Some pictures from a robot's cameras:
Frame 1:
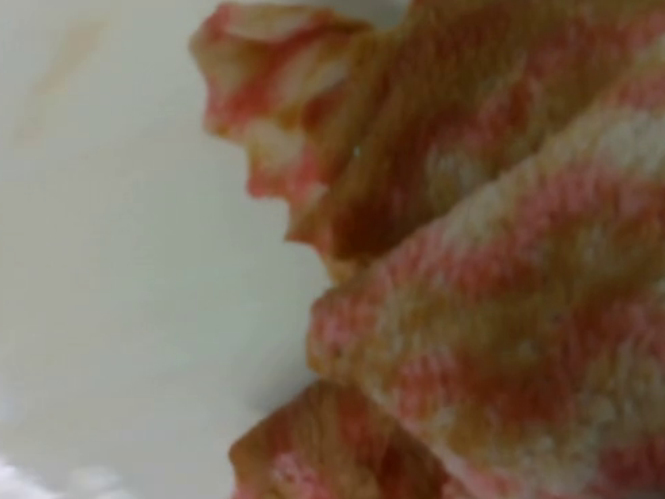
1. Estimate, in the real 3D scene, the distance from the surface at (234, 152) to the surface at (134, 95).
~2.7 centimetres
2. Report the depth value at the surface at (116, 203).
~19.0 centimetres
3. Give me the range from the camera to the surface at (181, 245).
~18.8 centimetres
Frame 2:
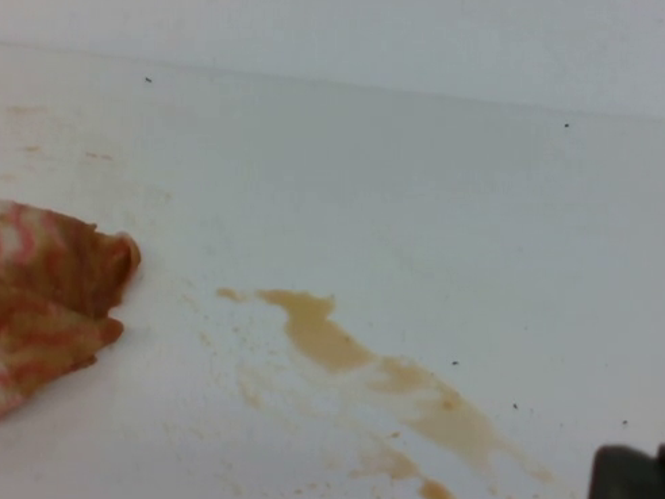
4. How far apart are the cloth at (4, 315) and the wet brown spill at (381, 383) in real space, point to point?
~17.0 centimetres
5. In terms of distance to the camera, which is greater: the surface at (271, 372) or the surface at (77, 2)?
the surface at (77, 2)
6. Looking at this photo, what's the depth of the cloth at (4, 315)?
~34.4 centimetres
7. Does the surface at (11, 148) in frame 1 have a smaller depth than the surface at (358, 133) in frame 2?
yes
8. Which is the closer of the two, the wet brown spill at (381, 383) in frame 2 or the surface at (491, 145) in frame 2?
the wet brown spill at (381, 383) in frame 2
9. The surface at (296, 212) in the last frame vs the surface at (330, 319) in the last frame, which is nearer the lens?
the surface at (330, 319) in the last frame
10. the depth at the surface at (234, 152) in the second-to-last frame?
~18.3 centimetres
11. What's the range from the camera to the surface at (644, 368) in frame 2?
~41.9 centimetres
